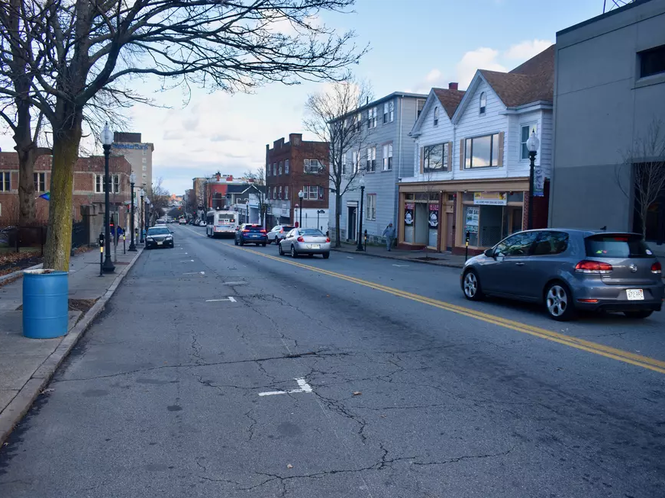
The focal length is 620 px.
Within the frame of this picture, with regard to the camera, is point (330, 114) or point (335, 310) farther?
point (330, 114)

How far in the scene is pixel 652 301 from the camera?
10.6 m

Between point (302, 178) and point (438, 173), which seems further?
point (302, 178)

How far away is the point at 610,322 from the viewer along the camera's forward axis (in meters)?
10.9

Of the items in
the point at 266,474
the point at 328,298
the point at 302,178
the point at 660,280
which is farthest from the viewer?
the point at 302,178

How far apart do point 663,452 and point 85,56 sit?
36.2ft

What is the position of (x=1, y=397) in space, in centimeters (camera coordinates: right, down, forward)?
(-339, 152, 633)

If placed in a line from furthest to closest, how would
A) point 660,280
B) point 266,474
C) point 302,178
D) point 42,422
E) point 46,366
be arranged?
1. point 302,178
2. point 660,280
3. point 46,366
4. point 42,422
5. point 266,474

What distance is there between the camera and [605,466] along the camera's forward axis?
186 inches

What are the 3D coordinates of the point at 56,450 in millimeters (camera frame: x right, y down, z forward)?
(-2298, 1676, 5147)

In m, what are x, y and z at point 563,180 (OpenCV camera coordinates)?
(8.68, -2.58, 23.39)

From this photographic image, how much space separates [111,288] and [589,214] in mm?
16184

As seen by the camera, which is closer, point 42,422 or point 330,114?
point 42,422

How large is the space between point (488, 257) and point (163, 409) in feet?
28.8

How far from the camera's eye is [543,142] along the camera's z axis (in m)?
27.3

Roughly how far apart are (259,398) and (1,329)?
5.63 m

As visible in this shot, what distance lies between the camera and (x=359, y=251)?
1470 inches

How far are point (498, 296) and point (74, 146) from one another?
9068 mm

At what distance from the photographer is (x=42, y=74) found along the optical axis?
11412mm

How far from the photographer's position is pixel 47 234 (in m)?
12.2

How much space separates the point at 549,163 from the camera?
2731 cm

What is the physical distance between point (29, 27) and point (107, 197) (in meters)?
9.87

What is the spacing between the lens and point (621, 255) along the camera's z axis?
10.7 meters
